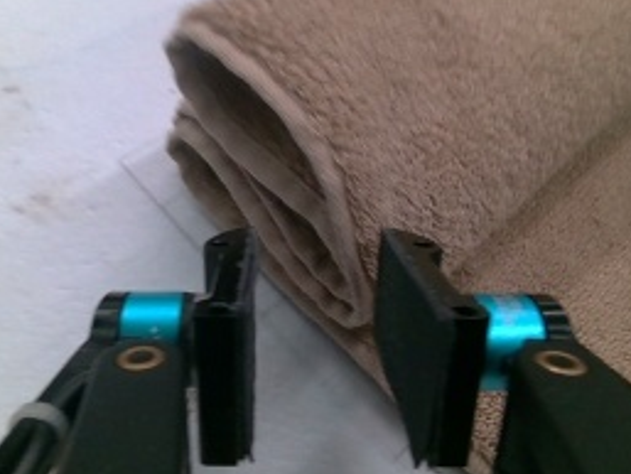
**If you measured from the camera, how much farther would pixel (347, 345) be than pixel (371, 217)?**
29 mm

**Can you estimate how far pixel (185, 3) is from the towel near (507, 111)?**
148 mm

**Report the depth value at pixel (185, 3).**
218 mm

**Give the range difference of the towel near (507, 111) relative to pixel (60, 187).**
-27 mm

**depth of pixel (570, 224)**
169 mm

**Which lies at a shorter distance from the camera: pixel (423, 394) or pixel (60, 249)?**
pixel (423, 394)

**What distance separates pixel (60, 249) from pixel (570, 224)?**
152 mm

